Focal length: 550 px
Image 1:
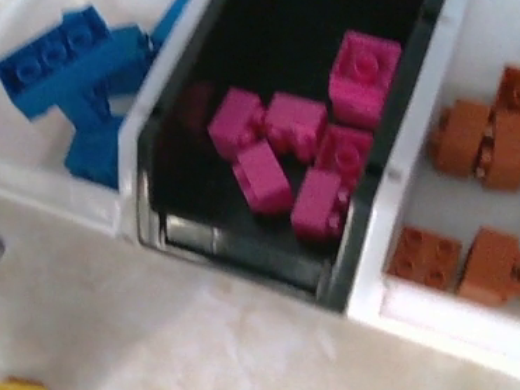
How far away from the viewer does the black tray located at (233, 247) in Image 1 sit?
Around 0.285 metres.
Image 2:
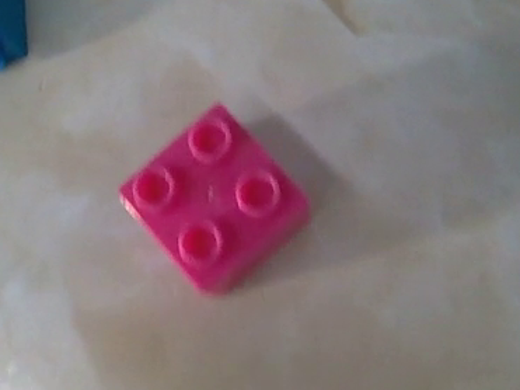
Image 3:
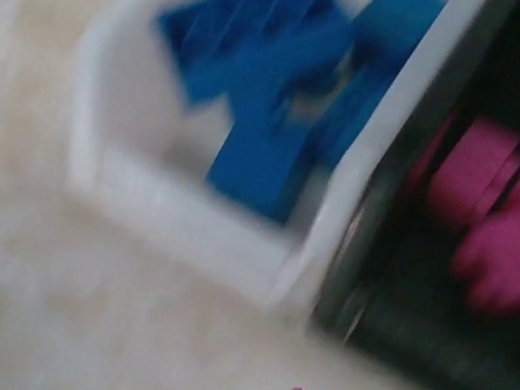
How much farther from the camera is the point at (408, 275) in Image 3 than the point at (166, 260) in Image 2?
0.089 metres.
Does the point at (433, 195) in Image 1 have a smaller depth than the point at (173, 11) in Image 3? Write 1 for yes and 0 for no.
0
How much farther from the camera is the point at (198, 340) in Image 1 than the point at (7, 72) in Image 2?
0.150 metres.
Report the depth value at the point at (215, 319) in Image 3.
Around 0.235 metres.
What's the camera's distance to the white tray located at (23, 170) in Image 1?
Around 0.325 metres.
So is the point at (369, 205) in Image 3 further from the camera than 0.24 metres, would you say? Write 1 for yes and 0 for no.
0
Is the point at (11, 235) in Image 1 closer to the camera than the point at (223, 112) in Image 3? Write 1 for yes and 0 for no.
0
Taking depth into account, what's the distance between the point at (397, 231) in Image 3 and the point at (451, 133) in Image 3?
Around 0.041 metres.
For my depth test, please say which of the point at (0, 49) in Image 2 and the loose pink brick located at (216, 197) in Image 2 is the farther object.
The point at (0, 49) in Image 2.
